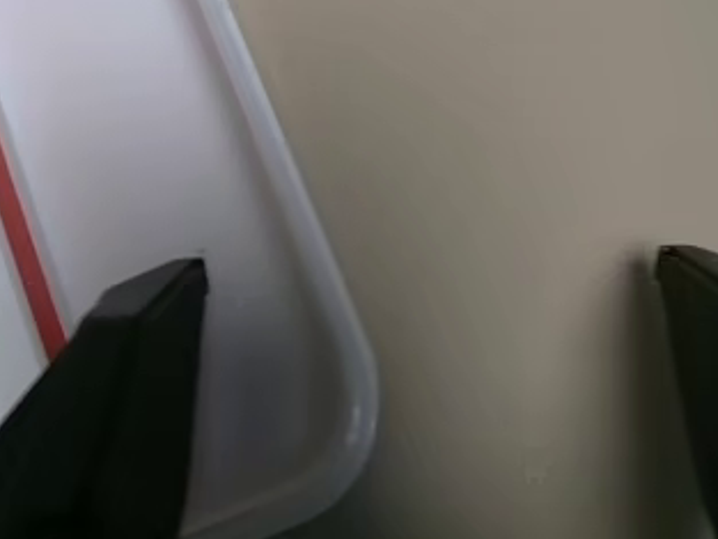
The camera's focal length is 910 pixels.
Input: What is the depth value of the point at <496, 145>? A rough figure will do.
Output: 129 mm
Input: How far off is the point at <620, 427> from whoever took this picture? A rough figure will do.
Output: 121 mm
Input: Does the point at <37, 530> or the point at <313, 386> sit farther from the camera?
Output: the point at <313, 386>
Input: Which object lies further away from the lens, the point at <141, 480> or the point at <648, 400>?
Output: the point at <648, 400>
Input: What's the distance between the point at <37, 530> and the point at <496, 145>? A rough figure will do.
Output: 80 mm
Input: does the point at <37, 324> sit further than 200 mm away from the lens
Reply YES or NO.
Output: NO
